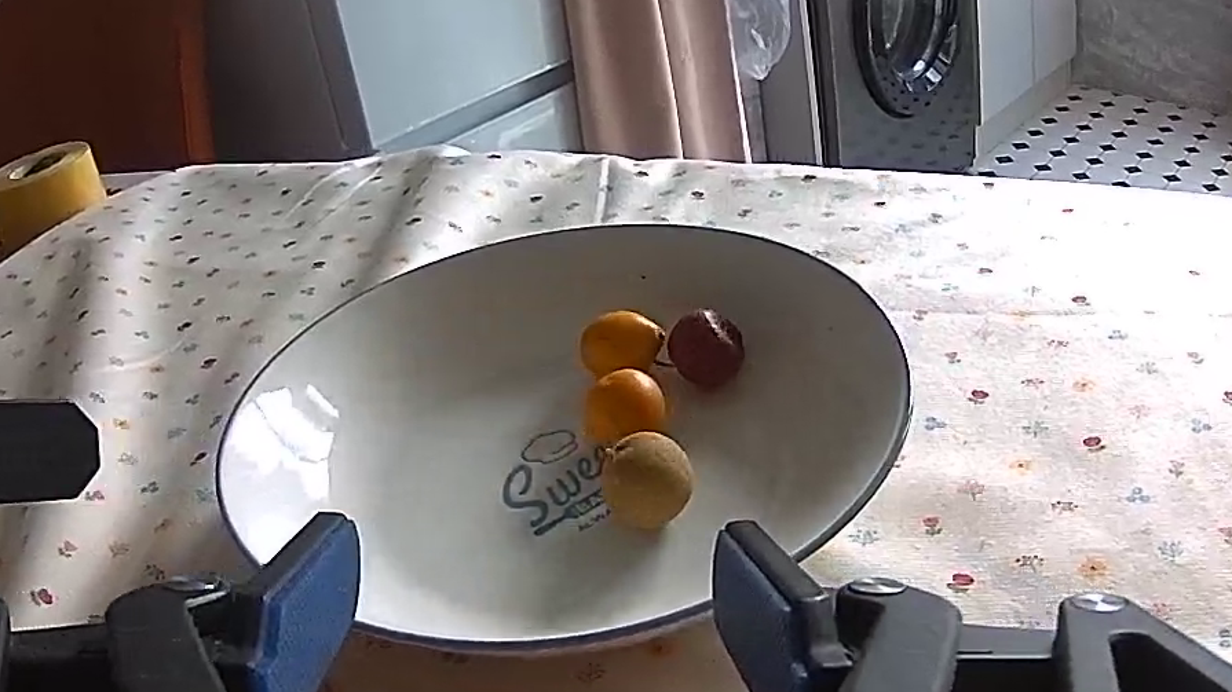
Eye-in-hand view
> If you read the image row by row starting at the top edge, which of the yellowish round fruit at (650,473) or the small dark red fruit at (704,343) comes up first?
The small dark red fruit
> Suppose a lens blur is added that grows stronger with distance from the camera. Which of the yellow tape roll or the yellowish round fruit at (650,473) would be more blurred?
The yellow tape roll
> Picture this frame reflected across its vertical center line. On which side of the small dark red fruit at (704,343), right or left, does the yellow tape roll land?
Right
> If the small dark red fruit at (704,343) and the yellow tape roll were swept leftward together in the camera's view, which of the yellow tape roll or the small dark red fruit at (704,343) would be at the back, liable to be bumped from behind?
The small dark red fruit
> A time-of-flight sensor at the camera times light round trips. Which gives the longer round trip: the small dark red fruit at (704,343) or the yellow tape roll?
The yellow tape roll
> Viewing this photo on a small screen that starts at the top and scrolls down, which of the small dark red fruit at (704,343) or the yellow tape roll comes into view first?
The yellow tape roll
